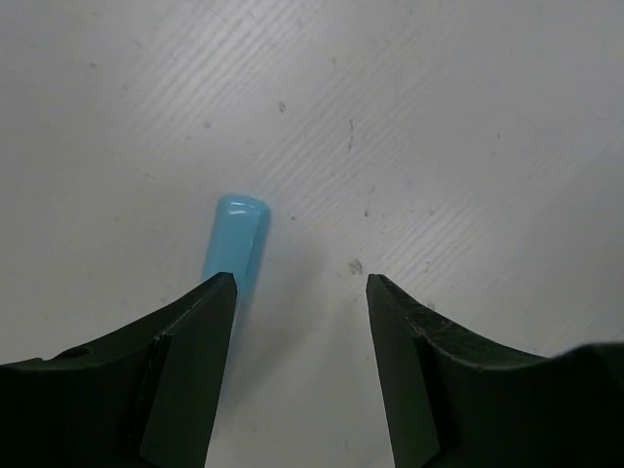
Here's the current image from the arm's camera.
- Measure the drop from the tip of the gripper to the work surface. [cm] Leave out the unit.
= 3.5
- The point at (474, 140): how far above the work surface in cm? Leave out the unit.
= 0.0
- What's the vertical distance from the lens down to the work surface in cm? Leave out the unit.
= 18.1
